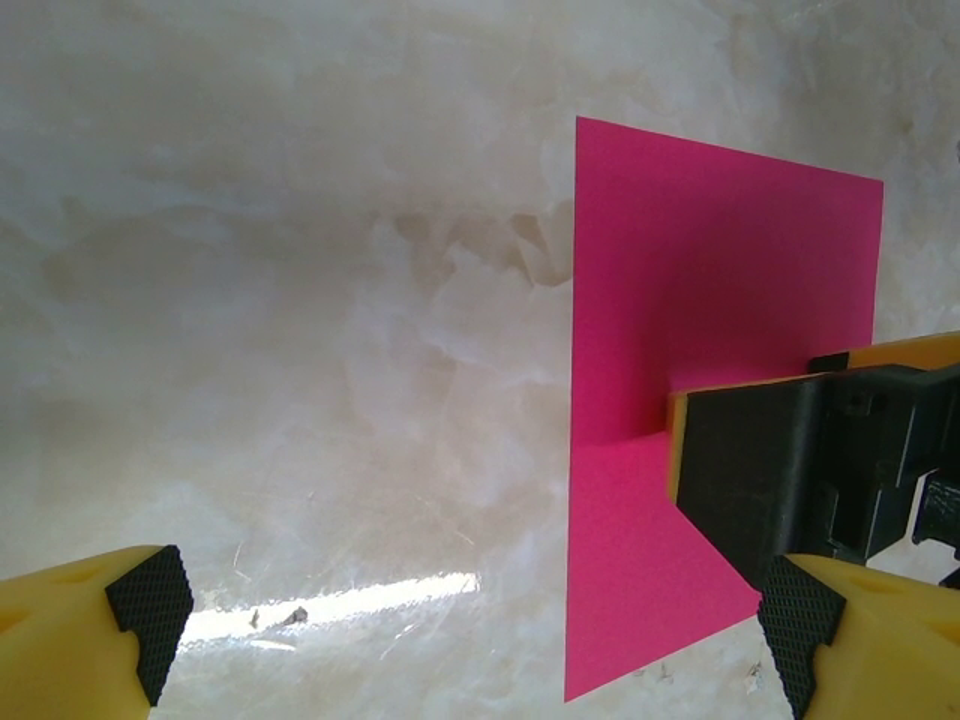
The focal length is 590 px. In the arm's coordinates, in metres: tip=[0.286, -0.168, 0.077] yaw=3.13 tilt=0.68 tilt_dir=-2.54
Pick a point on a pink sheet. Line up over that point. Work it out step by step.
Pink sheet: at (725, 263)
Spot straight below the gripper: (331, 484)
Gap right in the picture ≈ 0.149 m
Gap up in the picture ≈ 0.062 m
Picture right, in the arm's axes = (cos(yaw), sin(yaw)) = (cos(3.13), sin(3.13)) = (-1.000, 0.012)
Picture up, in the arm's axes = (-sin(yaw), cos(yaw)) = (-0.012, -1.000)
Move = gap right * picture right + gap up * picture up = 0.149 * (-1.000, 0.012) + 0.062 * (-0.012, -1.000) = (-0.150, -0.060) m
New position = tip + move = (0.286, -0.168) + (-0.150, -0.060) = (0.136, -0.228) m
Length of the move = sqrt((-0.150)^2 + (-0.060)^2) = 0.162 m
Lined up before moving (within 0.02 m)? 0.162 >= 0.02, so no
